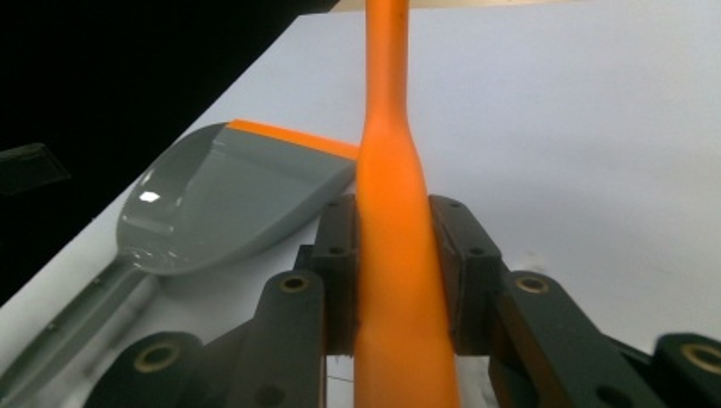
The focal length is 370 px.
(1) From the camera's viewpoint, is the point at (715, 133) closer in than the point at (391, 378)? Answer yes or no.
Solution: No
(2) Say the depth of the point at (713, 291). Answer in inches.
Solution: Approximately 5.4 inches
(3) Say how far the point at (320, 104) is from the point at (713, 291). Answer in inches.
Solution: Approximately 10.9 inches
